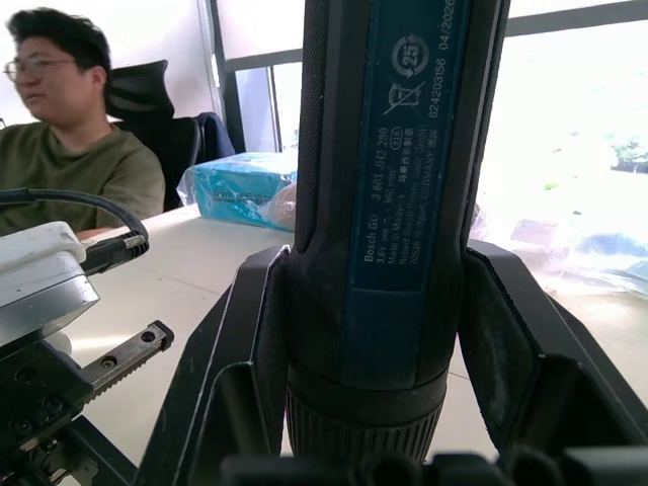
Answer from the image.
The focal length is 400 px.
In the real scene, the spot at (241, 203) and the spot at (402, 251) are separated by sixty-two centimetres, point to point.
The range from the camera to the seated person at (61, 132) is ninety-one centimetres.
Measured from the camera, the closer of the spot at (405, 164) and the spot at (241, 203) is the spot at (405, 164).
